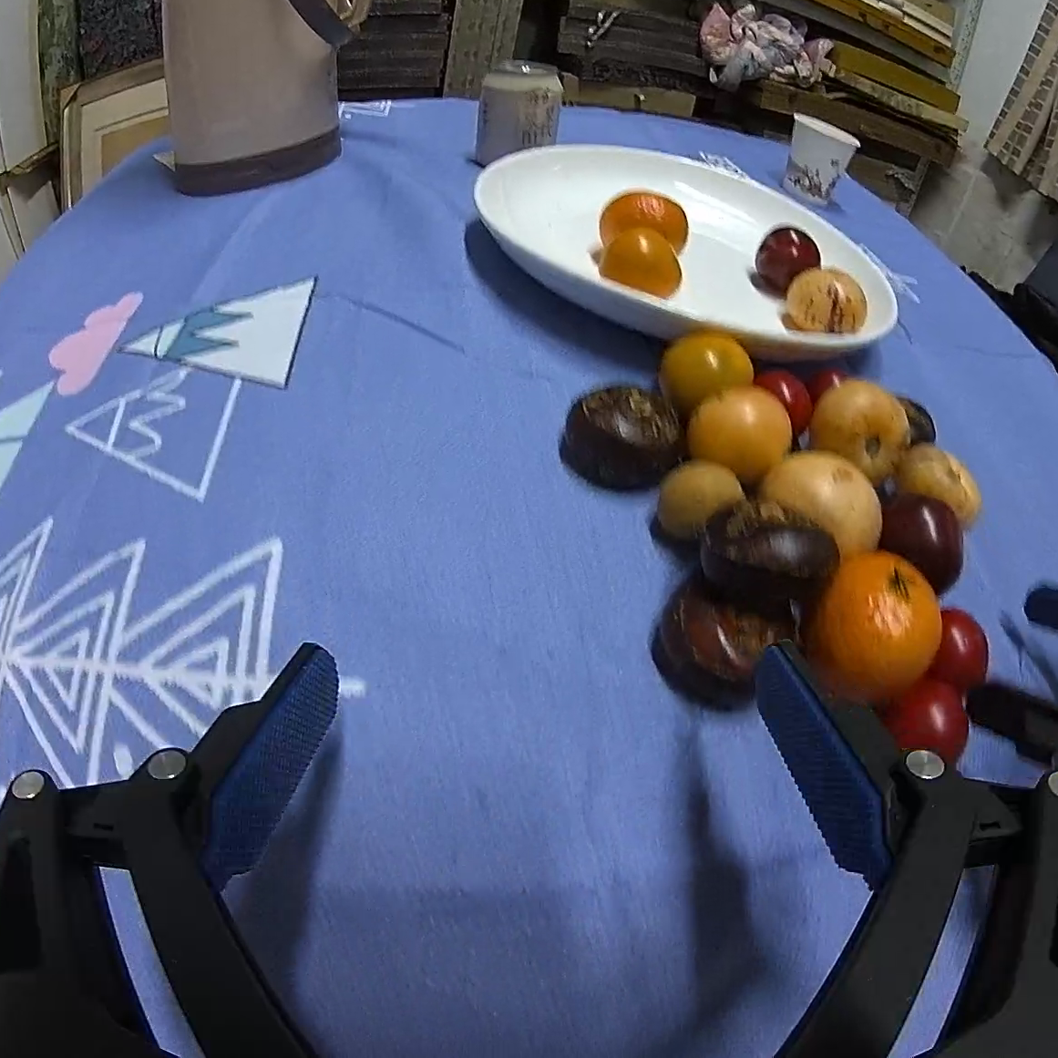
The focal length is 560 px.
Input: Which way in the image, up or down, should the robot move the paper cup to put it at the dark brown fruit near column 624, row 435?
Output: Down.
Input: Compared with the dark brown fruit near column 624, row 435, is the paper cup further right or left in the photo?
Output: Right.
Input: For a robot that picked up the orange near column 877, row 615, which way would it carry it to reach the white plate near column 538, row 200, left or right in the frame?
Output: Left.
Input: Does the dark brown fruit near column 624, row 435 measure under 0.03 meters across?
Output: No.
